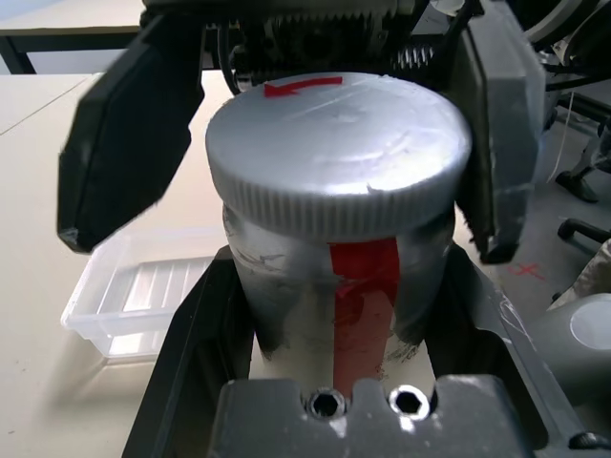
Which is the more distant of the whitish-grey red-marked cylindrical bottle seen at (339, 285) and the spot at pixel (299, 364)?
The spot at pixel (299, 364).
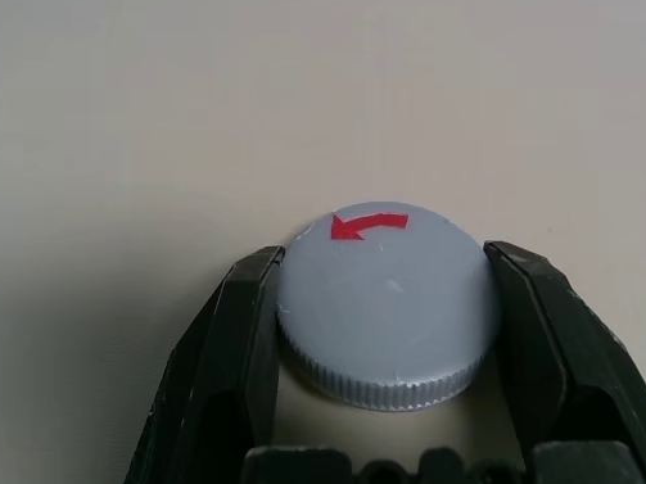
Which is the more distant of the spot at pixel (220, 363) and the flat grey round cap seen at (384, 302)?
The flat grey round cap seen at (384, 302).
